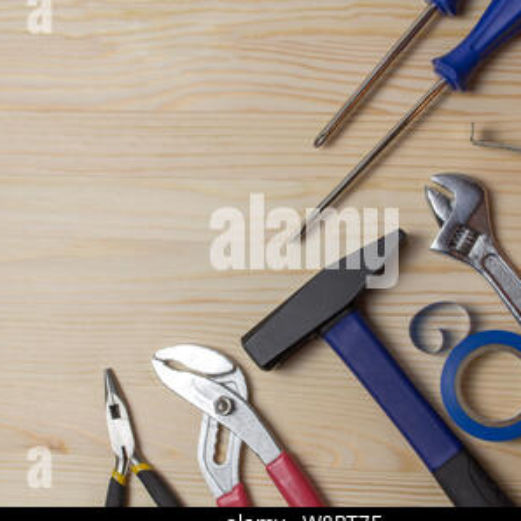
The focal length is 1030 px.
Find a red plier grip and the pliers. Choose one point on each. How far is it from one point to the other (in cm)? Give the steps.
Red plier grip: pixel (292, 483), depth ≈ 56.4 cm
Pliers: pixel (235, 418), depth ≈ 57.0 cm
Gap in the image plane ≈ 4.7 cm
Depth gap = 57.0 - 56.4 = 0.6 cm
Distance = √(gap in the image plane² + depth gap²) = √(4.7² + 0.6²) = 4.7 cm
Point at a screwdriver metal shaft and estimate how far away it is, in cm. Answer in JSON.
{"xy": [375, 152], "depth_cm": 57.7}
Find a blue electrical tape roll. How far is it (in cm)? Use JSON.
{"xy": [476, 352], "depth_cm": 56.4}
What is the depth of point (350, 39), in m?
0.590
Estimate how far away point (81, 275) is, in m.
0.592
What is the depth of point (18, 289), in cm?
59.5
